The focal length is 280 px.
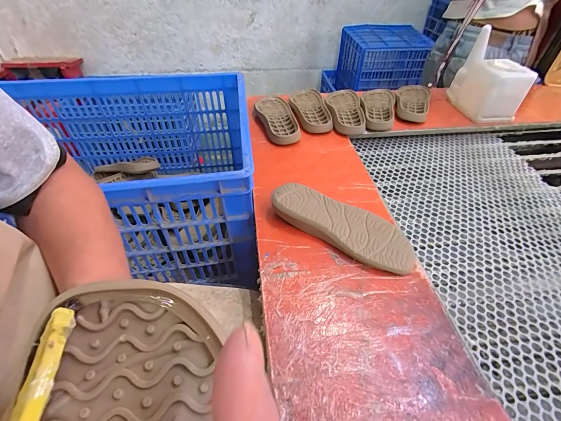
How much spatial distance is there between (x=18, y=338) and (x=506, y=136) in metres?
1.043

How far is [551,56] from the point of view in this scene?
0.935 meters

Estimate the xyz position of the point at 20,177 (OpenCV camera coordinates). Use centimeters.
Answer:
(-24.4, -3.1, 26.6)

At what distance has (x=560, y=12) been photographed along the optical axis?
0.900 m

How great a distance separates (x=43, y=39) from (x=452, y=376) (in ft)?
7.705

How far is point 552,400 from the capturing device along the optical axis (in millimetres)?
331

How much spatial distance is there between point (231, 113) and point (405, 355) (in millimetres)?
714

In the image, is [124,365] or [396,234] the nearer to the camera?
[124,365]

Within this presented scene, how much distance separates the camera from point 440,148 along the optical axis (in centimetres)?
71.5

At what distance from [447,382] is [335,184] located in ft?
1.127

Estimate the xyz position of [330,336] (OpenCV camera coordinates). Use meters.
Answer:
(0.061, 0.152, 0.339)

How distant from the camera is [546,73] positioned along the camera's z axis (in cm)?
94.2

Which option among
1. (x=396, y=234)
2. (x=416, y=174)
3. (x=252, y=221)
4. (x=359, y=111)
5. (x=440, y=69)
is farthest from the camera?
(x=440, y=69)

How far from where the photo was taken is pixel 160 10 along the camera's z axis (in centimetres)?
162.0

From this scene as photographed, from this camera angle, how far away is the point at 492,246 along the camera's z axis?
0.502m

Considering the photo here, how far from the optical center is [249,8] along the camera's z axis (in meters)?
1.675

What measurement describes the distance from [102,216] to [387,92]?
0.801 m

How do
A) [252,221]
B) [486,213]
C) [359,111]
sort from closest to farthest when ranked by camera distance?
[252,221] → [486,213] → [359,111]

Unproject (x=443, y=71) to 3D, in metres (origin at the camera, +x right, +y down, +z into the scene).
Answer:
(0.599, -0.509, 1.042)

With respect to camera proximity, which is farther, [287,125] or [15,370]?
[287,125]

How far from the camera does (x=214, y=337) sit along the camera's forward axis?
0.462ft

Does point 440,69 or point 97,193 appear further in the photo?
point 440,69

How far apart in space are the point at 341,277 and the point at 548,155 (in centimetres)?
72.7
